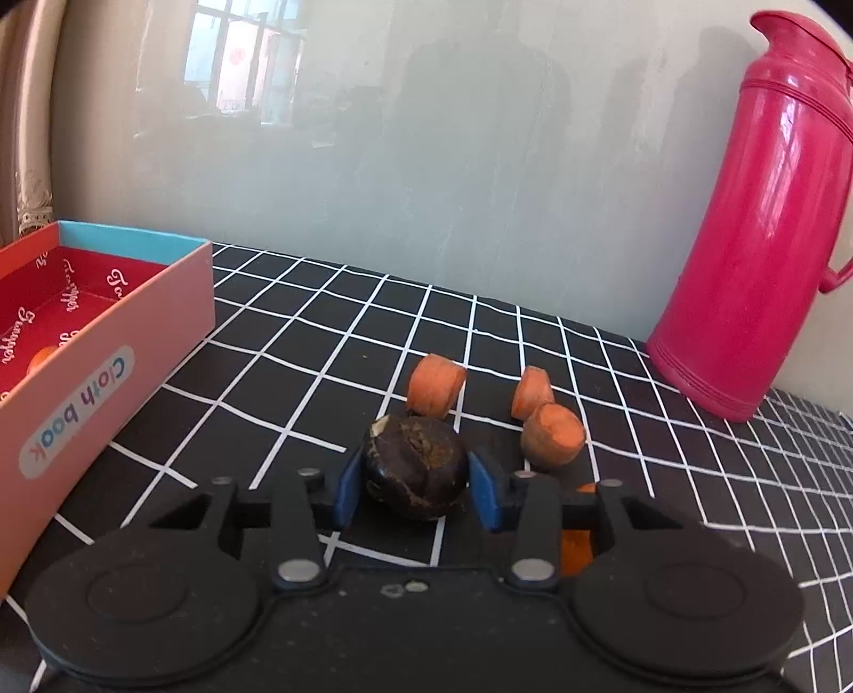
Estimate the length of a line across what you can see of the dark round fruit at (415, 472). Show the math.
Physical span ~ 3.4 cm
Endpoints: (412, 518), (419, 417)
Apparent span = sqrt((419 - 412)**2 + (518 - 417)**2) = 101 px
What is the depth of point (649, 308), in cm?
35.0
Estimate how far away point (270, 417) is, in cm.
18.0
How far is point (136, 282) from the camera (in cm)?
21.4
